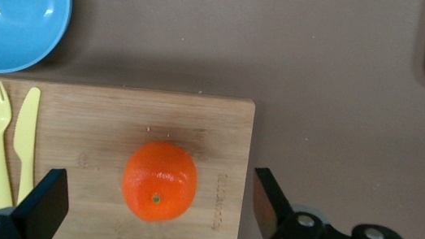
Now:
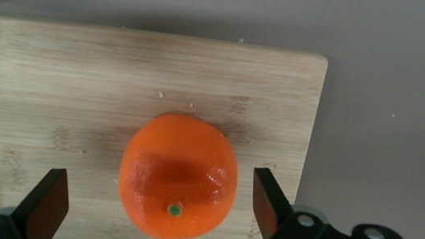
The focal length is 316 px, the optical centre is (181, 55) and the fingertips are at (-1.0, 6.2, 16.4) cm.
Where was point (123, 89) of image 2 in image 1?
[123, 126]
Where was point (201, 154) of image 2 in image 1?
[172, 165]
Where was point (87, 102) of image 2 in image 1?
[100, 135]
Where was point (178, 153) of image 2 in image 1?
[158, 164]
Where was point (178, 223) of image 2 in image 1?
[158, 207]
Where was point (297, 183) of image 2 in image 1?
[243, 188]
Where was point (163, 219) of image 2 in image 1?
[149, 205]
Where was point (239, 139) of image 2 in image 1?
[200, 157]
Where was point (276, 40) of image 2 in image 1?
[222, 91]
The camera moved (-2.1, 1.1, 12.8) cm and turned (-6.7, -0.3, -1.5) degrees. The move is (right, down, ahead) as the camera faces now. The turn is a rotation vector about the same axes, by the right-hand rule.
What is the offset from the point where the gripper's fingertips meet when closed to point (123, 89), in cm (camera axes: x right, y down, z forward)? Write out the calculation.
In image 1: (123, 126)
Lens distortion: small
Without the rotation = (123, 126) rotated by (6.7, 0.3, 1.5) degrees = (124, 86)
Disparity in y = 86 - 89 = -3 px, too small to triangulate
Depth ≈ 21.7 cm
Right of the camera = (x - centre x) * depth / focal length = (123 - 181) * 21.7 / 316 = -4.0 cm
Down from the camera = (y - centre y) * depth / focal length = (89 - 55) * 21.7 / 316 = 2.3 cm
From the fingertips = (right, down, depth) - fingertips = (-4.0, 2.3, 21.7) - (-1.0, 6.2, 16.4) = (-3.0, -3.9, 5.3) cm
Between the fingers? no
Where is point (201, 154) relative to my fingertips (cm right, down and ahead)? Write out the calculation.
In image 1: (172, 165)
Lens distortion: small
Without the rotation = (172, 165) rotated by (6.7, 0.3, 1.5) degrees = (172, 125)
Disparity in x = 172 - 201 = -29 px
Pixels from centre = 172 - 181 = -9 px
Depth = (focal length * move right - pixels from centre * move ahead) / disparity = (316 * (-2.1) - (-9) * 12.8) / (-29) = (-663.6 - (-115.2)) / (-29) = -548.4 / (-29) = 18.9 cm
Right of the camera = (x - centre x) * depth / focal length = (201 - 181) * 18.9 / 316 = 1.2 cm
Down from the camera = (y - centre y) * depth / focal length = (154 - 55) * 18.9 / 316 = 5.9 cm
From the fingertips = (right, down, depth) - fingertips = (1.2, 5.9, 18.9) - (-1.0, 6.2, 16.4) = (2.2, -0.3, 2.5) cm
Between the fingers? no
